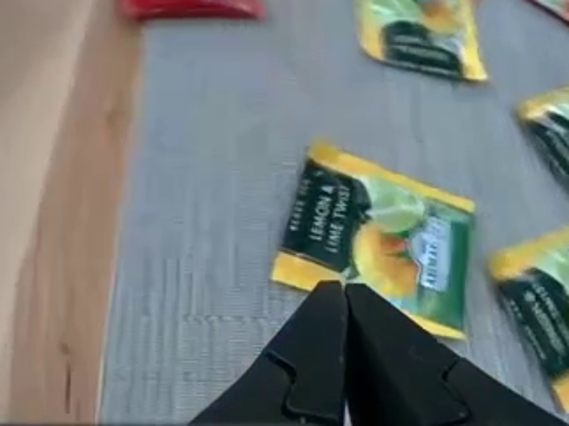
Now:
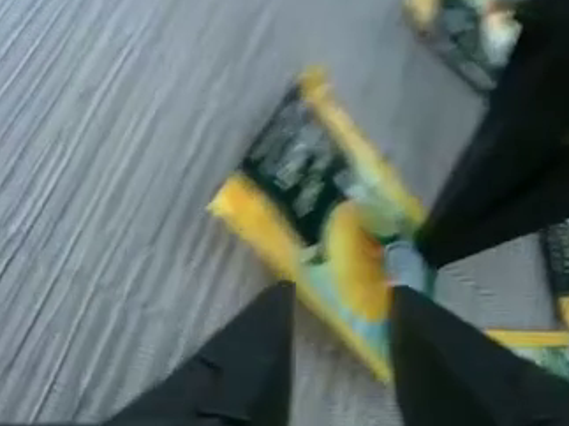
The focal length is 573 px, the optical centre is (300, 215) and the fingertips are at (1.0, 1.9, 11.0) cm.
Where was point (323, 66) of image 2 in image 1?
[321, 136]
